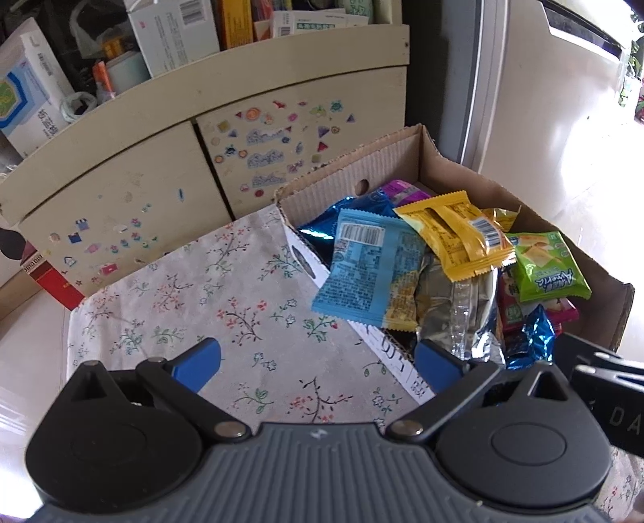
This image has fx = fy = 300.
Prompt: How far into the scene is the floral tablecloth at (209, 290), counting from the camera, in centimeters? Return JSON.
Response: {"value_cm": 31.8}

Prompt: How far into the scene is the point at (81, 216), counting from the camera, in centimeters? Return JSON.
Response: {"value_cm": 27.5}

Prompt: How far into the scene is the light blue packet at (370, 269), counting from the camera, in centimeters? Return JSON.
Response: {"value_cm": 21.2}

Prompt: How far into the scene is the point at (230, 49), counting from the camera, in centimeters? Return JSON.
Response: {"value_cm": 23.4}

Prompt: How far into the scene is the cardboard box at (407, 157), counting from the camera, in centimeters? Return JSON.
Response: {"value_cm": 32.7}

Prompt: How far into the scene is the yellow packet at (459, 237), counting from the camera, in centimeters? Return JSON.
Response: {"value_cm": 19.7}

